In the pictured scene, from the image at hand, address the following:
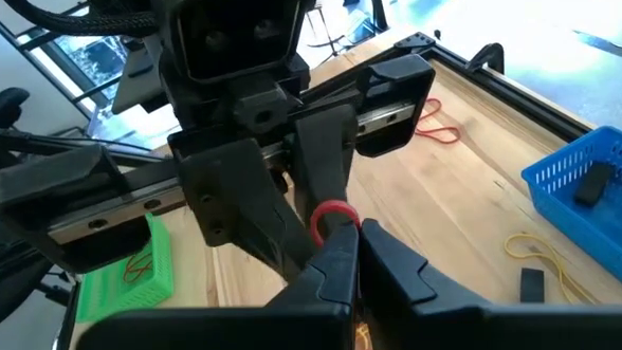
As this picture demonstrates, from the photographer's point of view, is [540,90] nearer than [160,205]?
No

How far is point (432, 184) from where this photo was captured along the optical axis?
17.87 inches

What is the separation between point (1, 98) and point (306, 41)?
2354 mm

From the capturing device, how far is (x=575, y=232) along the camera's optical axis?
320 mm

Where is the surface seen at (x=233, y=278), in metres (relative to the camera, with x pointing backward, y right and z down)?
(-0.469, -0.105, 0.141)

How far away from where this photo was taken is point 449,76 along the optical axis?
0.60 metres

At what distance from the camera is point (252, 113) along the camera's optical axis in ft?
0.45

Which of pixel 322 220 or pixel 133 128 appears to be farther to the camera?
pixel 133 128

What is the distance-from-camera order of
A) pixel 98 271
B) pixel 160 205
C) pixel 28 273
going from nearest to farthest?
pixel 160 205
pixel 98 271
pixel 28 273

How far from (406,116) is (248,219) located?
0.11 metres

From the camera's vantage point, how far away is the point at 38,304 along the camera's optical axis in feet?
6.20

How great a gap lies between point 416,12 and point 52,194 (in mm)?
3134

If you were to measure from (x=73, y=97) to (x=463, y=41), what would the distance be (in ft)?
10.69

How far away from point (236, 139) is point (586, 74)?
2.10 m

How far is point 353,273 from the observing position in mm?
69

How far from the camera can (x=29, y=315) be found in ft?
6.08

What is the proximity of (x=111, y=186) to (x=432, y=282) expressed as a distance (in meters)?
0.12

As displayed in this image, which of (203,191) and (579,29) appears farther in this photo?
(579,29)

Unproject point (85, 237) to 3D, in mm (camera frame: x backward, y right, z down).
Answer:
(-148, -95, 26)

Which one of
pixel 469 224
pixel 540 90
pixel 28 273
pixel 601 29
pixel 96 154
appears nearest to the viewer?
pixel 96 154

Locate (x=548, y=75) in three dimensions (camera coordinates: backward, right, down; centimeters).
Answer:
(-172.4, 124.4, -52.1)

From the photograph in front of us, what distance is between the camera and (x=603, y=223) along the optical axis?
338 mm

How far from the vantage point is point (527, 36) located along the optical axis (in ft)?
6.63
